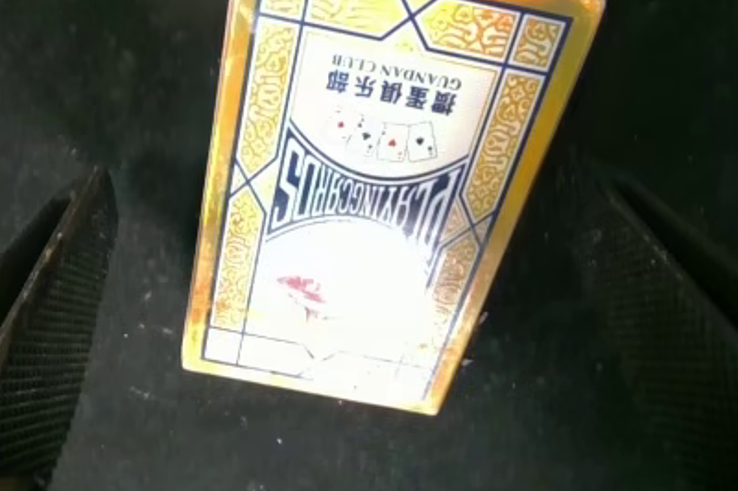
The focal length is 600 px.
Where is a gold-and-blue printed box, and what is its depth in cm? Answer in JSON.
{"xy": [406, 50], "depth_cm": 10.6}
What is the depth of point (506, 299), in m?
0.136
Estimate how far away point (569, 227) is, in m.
0.129
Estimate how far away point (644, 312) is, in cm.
9.1
